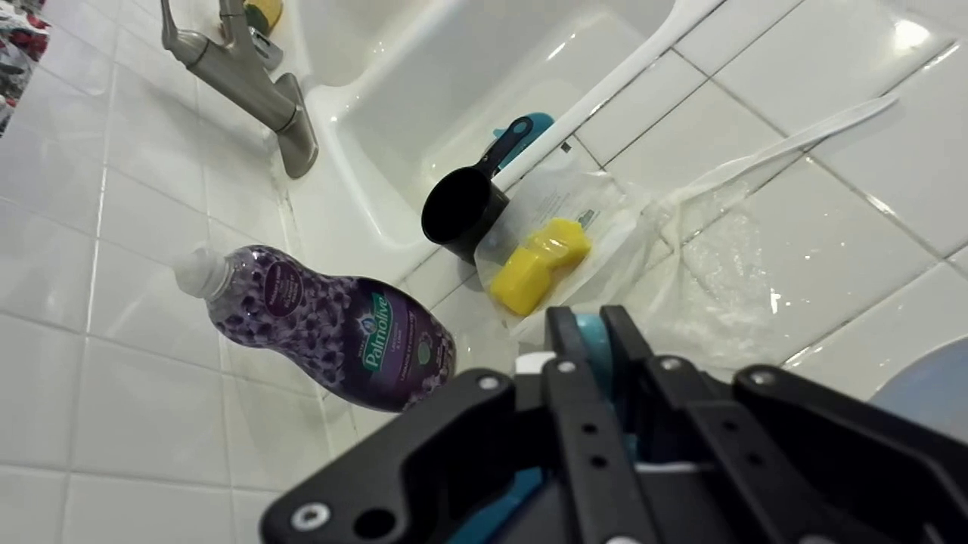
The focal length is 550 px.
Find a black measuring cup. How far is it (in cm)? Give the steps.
Pixel: (465, 202)
Edges: (441, 245), (512, 121)
Size in the image = √((512 - 441)² + (245 - 121)²) = 143 px
Real size ≈ 12.9 cm
Distance from the camera = focal length × real size / size in the image = 550 × 12.9 / 143 = 49.6 cm
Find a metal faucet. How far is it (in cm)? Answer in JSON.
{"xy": [227, 65], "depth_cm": 74.5}
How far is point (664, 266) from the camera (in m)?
0.419
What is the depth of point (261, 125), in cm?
90.2
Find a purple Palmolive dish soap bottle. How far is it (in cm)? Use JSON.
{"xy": [344, 323], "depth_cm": 40.0}
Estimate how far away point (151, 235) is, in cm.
53.8
